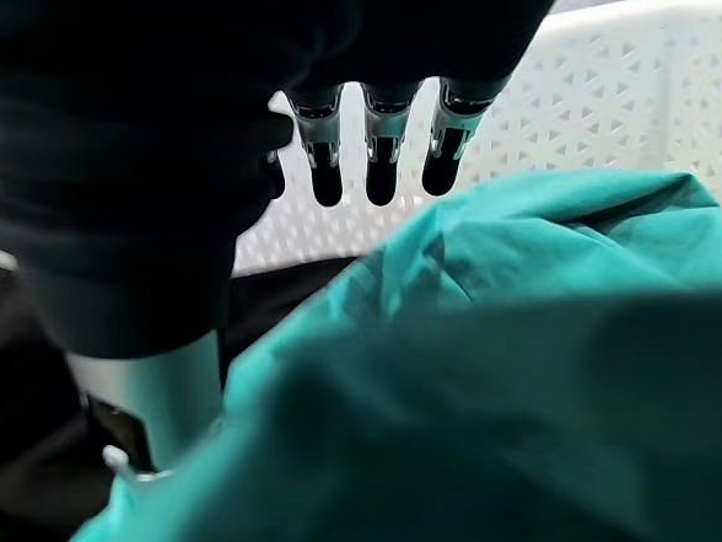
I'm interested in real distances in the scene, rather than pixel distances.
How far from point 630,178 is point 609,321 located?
99mm

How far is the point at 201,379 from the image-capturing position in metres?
0.086

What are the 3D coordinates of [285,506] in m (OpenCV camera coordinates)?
(-0.019, 0.060, 0.097)

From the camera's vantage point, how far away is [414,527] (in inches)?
3.64

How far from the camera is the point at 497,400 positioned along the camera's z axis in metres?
0.106

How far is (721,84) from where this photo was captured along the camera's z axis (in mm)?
193

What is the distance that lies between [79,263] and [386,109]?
9.9 cm

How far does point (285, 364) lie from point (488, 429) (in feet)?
0.193

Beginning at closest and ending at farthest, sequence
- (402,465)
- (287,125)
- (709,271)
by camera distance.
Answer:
1. (287,125)
2. (402,465)
3. (709,271)

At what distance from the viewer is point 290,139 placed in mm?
75

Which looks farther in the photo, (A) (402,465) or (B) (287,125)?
(A) (402,465)

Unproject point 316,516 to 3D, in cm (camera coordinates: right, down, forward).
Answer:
(-1.1, 6.1, 9.4)

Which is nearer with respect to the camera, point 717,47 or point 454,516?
point 454,516

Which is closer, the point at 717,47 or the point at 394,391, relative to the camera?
the point at 394,391

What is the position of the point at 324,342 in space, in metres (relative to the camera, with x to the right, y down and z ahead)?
(-0.011, 0.022, 0.120)

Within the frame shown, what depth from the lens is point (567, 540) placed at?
0.293 ft

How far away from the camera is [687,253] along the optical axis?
0.172 meters

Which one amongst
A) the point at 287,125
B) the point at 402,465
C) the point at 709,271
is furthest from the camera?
the point at 709,271

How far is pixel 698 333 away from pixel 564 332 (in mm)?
46

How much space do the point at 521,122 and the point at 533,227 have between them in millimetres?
99

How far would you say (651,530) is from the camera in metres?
0.088

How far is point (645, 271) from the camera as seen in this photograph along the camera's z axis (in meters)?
0.140

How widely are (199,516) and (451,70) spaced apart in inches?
4.96
